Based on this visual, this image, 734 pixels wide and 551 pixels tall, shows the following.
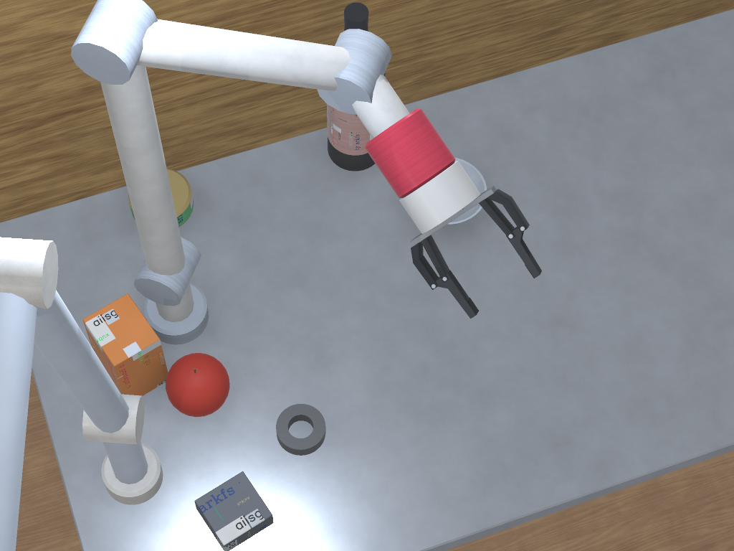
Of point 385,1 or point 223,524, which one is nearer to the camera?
point 223,524

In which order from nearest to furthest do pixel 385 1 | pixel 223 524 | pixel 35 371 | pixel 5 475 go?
pixel 5 475, pixel 223 524, pixel 35 371, pixel 385 1

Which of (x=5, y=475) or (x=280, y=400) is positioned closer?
(x=5, y=475)

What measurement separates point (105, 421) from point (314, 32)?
86.8 cm

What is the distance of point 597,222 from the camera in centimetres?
207.3

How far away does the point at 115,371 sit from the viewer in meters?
1.85

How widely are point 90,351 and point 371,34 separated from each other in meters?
0.45

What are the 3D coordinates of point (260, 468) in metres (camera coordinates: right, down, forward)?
(-0.132, 0.239, 1.897)

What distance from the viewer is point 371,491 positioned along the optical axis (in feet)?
6.18

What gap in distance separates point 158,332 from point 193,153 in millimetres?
584

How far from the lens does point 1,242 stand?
1.22 meters

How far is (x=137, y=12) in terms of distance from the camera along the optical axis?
1.46 metres

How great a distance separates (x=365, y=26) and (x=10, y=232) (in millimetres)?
568

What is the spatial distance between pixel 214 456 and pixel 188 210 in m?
0.35

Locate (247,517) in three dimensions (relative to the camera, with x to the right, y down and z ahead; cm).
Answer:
(-14.3, 29.1, 183.5)

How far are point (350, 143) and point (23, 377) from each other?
2.969 ft

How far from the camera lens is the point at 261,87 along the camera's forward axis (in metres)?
2.38

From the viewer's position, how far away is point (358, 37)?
63.49 inches

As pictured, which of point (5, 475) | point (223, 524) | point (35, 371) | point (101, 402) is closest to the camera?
point (5, 475)

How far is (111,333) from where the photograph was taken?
185.1 centimetres

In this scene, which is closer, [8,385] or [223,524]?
[8,385]

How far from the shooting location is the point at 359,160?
2.08 metres

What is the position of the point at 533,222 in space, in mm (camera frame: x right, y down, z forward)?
(226, -72, 2071)
